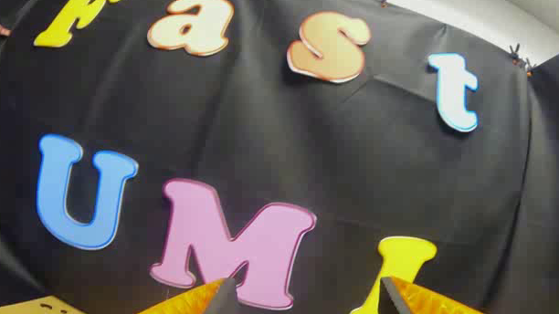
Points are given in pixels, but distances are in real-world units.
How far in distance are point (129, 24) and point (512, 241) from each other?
1.191 m

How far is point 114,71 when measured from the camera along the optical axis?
58.4cm

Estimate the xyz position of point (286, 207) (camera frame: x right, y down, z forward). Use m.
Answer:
(0.013, 0.116, 0.580)

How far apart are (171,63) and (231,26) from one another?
7.02 inches

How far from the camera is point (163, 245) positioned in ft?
1.830

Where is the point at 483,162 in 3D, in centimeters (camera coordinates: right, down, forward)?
(51.5, 1.6, 61.2)

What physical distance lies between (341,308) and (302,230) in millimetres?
228

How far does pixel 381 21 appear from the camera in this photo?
26.65 inches

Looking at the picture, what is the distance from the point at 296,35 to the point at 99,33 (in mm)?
510

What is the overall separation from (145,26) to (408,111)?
0.693 meters

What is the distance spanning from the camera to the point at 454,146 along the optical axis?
2.025ft

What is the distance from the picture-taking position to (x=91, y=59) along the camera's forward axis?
0.570m

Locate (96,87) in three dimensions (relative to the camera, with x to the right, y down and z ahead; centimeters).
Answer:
(-43.2, -18.0, 56.9)

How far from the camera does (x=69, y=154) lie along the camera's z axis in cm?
53.3

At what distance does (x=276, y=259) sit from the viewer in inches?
22.14

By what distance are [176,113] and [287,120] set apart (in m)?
0.237

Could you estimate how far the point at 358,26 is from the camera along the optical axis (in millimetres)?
651

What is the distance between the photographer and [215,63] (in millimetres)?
620
